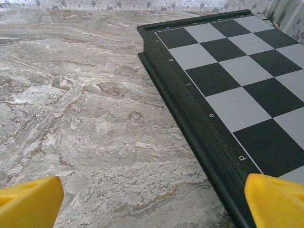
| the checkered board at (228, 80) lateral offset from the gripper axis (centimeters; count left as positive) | -7.2 |
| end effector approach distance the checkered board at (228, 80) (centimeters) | 10.5 |
